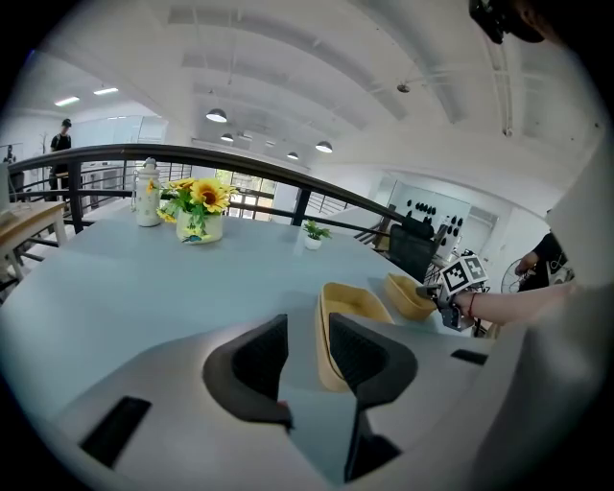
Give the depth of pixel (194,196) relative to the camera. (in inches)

10.4 in.

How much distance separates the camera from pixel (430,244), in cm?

118.5 cm.

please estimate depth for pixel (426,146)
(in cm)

237.4 cm.

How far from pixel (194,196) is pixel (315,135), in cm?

598.0 cm.

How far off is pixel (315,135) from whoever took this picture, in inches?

183.7 in.

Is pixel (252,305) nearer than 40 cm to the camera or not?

Yes.

